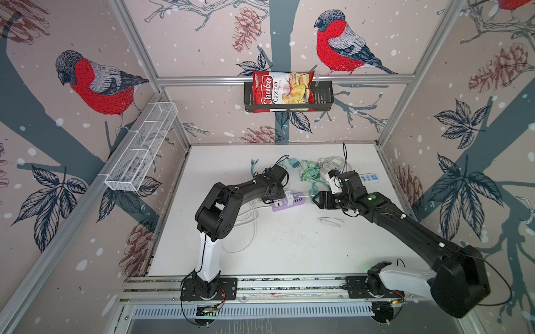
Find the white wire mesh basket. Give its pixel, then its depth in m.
(128, 170), 0.722 m
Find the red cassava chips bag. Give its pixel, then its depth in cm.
(273, 91), 90.8 cm
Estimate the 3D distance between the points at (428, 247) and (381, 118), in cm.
89.3
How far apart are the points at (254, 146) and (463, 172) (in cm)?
99.5
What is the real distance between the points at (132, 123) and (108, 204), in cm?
32.7
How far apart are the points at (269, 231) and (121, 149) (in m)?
0.653
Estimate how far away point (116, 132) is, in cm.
74.4
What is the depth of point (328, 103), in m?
0.972
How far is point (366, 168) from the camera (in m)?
1.127
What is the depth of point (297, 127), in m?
1.227
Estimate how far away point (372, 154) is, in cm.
123.0
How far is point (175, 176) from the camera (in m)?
1.163
